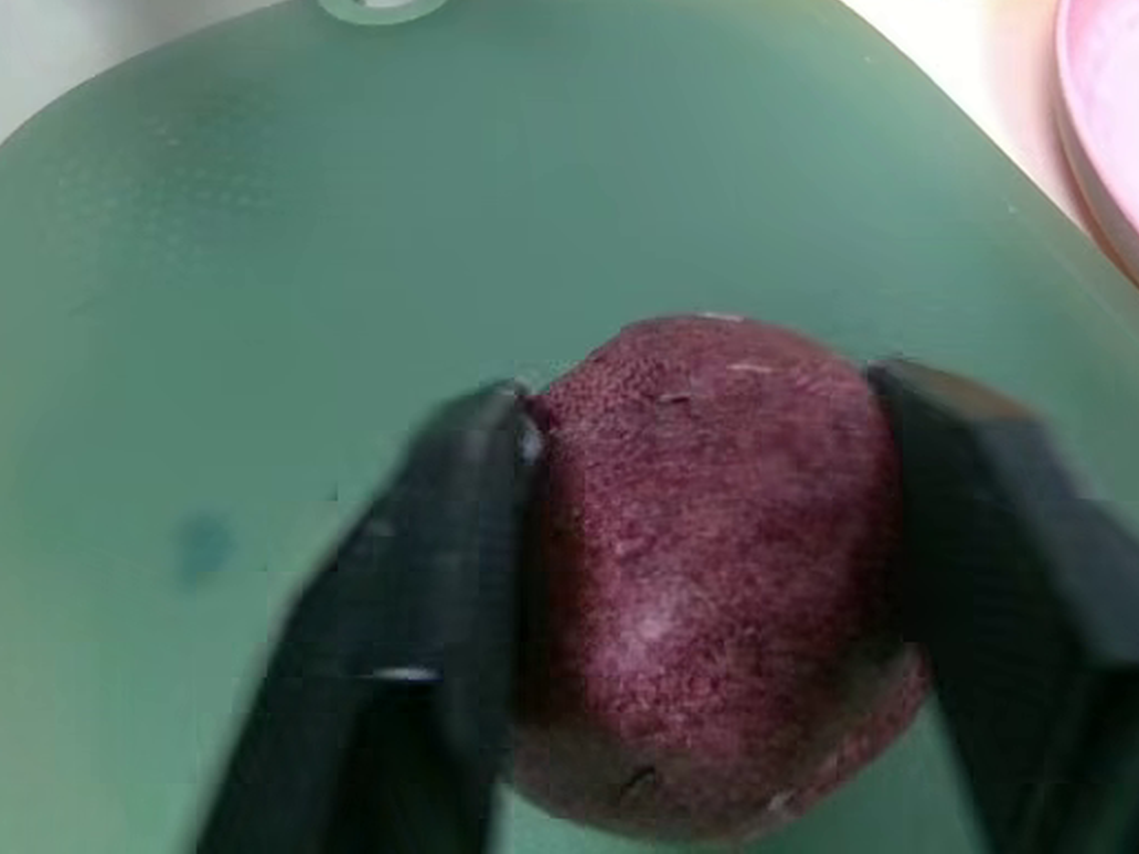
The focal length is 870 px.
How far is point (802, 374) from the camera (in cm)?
9.5
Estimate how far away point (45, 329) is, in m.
0.167
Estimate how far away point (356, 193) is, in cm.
18.5
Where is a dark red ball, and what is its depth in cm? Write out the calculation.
Position in the image: (714, 570)
Edges: (534, 569), (889, 586)
Apparent span = √((889 − 534)² + (586 − 569)²) = 355 px
Physical span ≈ 3.5 cm
Depth = focal length × physical span / apparent span = 870 × 3.5 / 355 = 8.6 cm
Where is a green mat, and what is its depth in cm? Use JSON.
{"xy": [179, 305], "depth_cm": 17.0}
